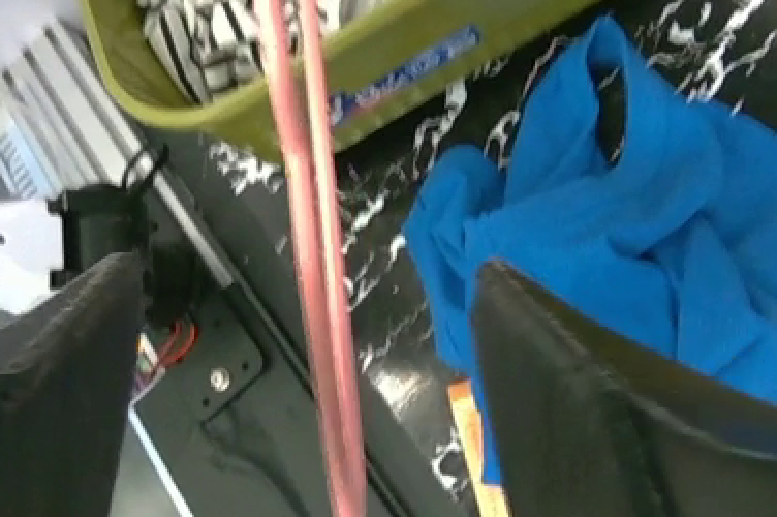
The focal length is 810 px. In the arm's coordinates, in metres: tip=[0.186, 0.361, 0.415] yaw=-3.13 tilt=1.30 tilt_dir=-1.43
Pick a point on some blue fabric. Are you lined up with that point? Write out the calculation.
Blue fabric: at (703, 245)
Spot straight below the gripper: (586, 438)
Error right in the picture ≈ 0.080 m
Error up in the picture ≈ 0.087 m
Picture right, in the arm's axes = (cos(yaw), sin(yaw)) = (cos(-3.13), sin(-3.13)) = (-1.000, -0.012)
Picture up, in the arm's axes = (-sin(yaw), cos(yaw)) = (0.012, -1.000)
Move = error right × picture right + error up × picture up = 0.080 × (-1.000, -0.012) + 0.087 × (0.012, -1.000) = (-0.079, -0.088) m
New position = tip + move = (0.186, 0.361) + (-0.079, -0.088) = (0.107, 0.273) m
Length of the move = √((-0.079)² + (-0.088)²) = 0.118 m
Lined up (within 0.02 m)? 0.118 ≥ 0.02, so no
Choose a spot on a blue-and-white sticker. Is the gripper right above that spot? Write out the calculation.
Blue-and-white sticker: at (346, 104)
Spot straight below the gripper: (586, 438)
Error right in the picture ≈ -0.107 m
Error up in the picture ≈ 0.198 m
Picture right, in the arm's axes = (cos(yaw), sin(yaw)) = (cos(-3.13), sin(-3.13)) = (-1.000, -0.012)
Picture up, in the arm's axes = (-sin(yaw), cos(yaw)) = (0.012, -1.000)
Move = error right × picture right + error up × picture up = -0.107 × (-1.000, -0.012) + 0.198 × (0.012, -1.000) = (0.109, -0.197) m
New position = tip + move = (0.186, 0.361) + (0.109, -0.197) = (0.295, 0.164) m
Length of the move = √(0.109² + (-0.197)²) = 0.225 m
Lined up (within 0.02 m)? 0.225 ≥ 0.02, so no
